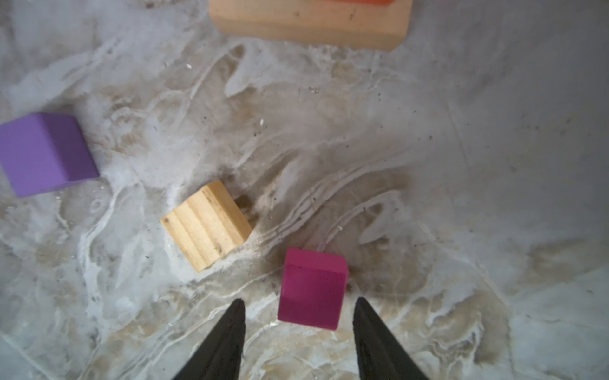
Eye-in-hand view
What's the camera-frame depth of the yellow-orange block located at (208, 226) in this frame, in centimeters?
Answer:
9.7 cm
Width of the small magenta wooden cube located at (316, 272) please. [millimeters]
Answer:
29 mm
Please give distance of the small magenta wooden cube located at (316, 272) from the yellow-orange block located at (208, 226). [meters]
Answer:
0.053 m
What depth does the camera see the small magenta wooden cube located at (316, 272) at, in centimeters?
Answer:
9.8 cm
